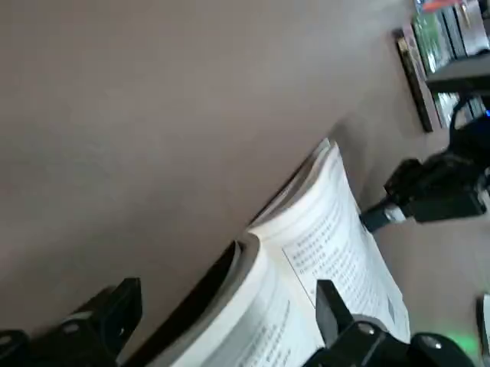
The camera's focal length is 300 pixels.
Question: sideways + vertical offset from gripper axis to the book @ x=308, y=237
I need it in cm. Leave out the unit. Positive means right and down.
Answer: (+5, +0)

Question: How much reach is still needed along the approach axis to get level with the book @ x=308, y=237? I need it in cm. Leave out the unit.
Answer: 7

